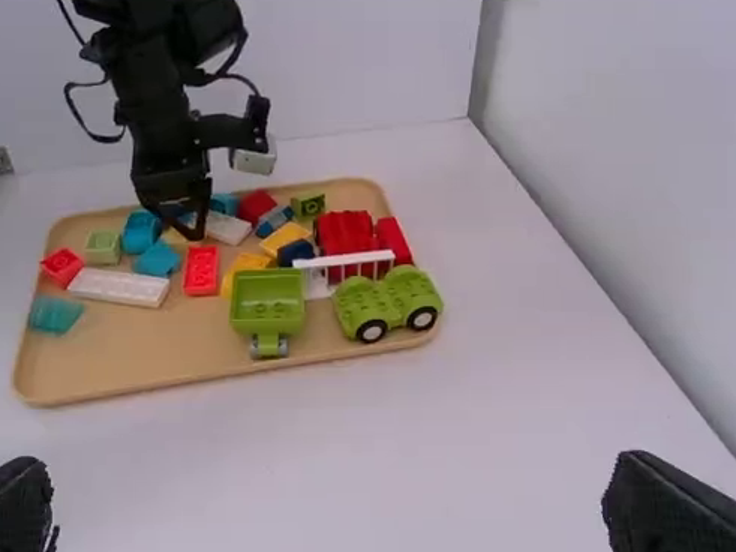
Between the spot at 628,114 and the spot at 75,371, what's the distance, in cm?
55.5 cm
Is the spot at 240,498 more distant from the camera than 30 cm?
yes
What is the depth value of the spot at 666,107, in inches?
20.2 in
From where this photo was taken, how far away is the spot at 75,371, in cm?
49.9 cm
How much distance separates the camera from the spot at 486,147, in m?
0.797 m
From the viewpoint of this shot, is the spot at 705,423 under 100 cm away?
yes
